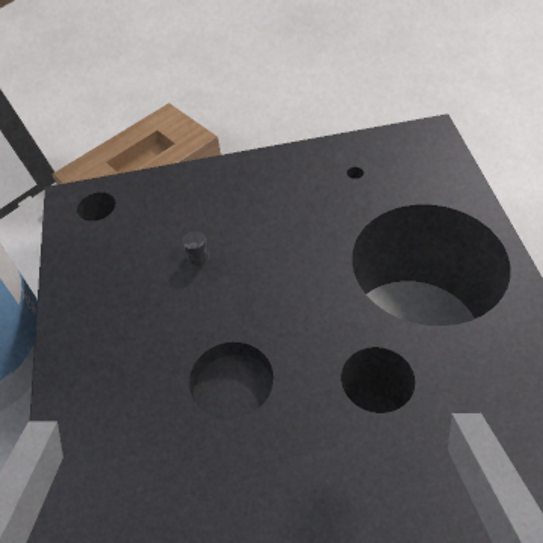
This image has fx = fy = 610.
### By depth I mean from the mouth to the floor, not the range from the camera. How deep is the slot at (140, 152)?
0.7 cm

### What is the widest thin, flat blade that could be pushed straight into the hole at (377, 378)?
2.2 cm

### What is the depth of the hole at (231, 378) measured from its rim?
0.8 cm

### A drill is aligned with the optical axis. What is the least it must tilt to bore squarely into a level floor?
37°

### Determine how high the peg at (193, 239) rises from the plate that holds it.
1.0 cm

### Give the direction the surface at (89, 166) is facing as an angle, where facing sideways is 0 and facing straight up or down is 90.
90°

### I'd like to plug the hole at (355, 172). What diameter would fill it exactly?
0.7 cm

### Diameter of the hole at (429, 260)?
5.2 cm

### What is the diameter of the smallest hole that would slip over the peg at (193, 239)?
0.8 cm

